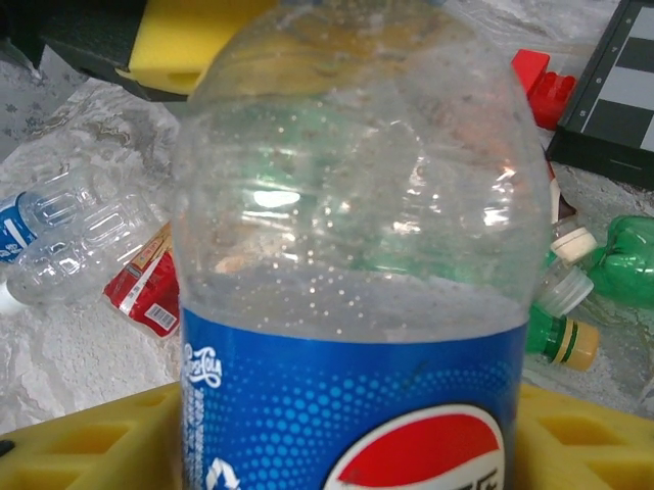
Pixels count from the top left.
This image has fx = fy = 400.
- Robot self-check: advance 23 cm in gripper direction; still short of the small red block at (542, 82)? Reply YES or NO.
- YES
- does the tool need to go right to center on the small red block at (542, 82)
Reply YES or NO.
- YES
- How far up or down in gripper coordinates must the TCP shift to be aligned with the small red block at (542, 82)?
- up 5.3 cm
